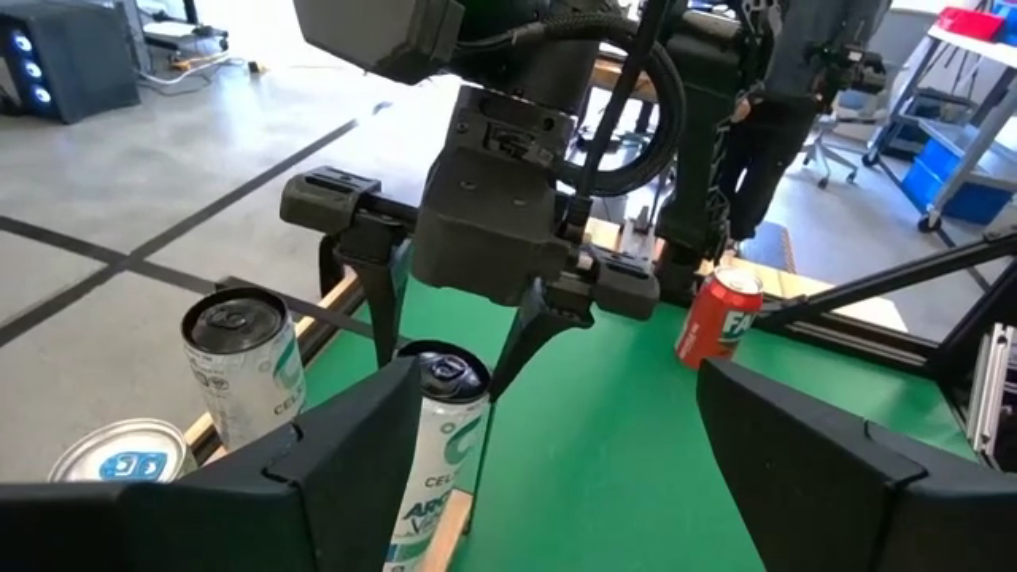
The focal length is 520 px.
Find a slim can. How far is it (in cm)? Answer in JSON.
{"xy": [453, 372], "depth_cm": 28.1}
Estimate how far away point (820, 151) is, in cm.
379.1
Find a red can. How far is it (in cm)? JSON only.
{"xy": [728, 301], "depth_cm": 54.5}
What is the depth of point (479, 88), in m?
0.223
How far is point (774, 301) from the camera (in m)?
0.719
